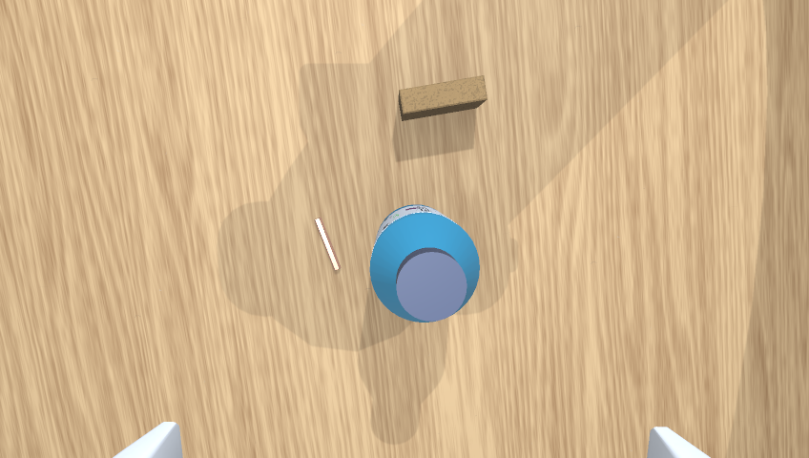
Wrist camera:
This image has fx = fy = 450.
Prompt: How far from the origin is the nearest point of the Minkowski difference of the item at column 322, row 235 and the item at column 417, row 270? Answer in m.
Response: 0.026 m

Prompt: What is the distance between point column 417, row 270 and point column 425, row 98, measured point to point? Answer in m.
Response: 0.126 m

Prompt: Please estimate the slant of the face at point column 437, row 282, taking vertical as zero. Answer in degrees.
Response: 90°

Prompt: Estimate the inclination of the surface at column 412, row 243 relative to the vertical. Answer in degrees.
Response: 30°

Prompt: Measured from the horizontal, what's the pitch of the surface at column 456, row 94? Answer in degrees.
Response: 0°

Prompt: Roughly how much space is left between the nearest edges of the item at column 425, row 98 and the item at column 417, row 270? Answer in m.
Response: 0.057 m

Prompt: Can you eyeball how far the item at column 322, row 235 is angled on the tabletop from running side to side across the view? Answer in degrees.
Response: 69°

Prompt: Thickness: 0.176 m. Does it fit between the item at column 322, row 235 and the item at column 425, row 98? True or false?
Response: False

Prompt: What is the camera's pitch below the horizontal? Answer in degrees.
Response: 84°

